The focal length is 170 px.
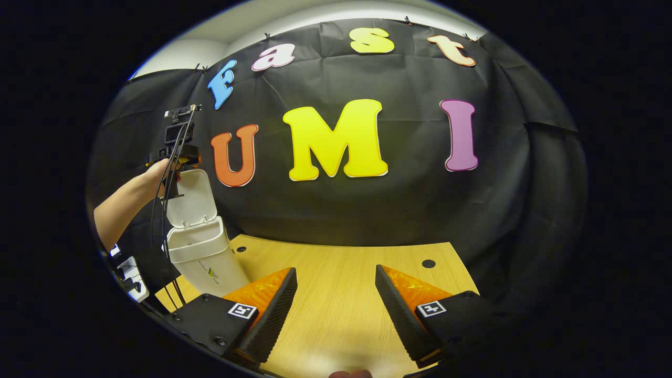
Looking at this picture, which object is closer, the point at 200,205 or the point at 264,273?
the point at 200,205

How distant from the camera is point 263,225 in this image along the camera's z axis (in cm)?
73.4

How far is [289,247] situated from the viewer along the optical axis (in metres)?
0.74

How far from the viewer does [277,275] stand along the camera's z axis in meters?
0.12

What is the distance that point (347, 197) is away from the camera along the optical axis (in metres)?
0.60

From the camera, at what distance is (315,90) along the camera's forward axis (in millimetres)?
526

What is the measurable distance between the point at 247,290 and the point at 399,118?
602mm

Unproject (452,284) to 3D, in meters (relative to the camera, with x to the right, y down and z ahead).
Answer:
(0.391, 0.346, 0.391)

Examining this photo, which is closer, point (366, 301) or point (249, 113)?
point (366, 301)

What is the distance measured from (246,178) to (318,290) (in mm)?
589

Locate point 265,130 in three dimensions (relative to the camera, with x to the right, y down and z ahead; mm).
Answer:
(-291, -294, 595)

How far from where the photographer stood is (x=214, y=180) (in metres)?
0.72

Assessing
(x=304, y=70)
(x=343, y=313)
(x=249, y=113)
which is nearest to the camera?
(x=343, y=313)

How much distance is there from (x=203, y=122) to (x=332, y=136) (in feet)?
2.65

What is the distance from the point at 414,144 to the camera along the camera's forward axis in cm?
49.5

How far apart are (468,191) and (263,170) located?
82.5cm

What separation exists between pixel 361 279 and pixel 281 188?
49.5cm

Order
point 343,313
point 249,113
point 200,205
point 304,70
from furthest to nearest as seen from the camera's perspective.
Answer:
point 249,113 → point 304,70 → point 200,205 → point 343,313

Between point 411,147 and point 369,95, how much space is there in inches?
10.14

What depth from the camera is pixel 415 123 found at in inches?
18.70

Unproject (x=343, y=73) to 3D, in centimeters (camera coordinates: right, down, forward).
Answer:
(2.5, -52.8, 49.1)

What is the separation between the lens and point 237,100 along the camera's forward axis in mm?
584

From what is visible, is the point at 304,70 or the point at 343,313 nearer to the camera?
the point at 343,313
